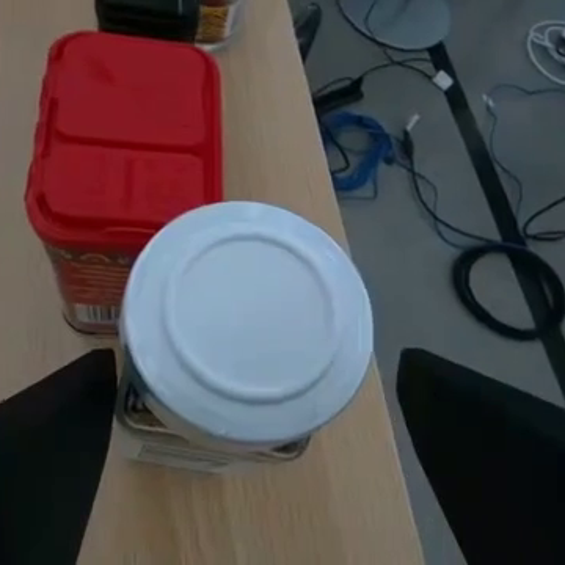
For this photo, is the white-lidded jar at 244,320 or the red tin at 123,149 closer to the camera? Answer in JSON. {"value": "white-lidded jar"}
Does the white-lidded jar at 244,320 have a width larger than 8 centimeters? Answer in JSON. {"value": false}
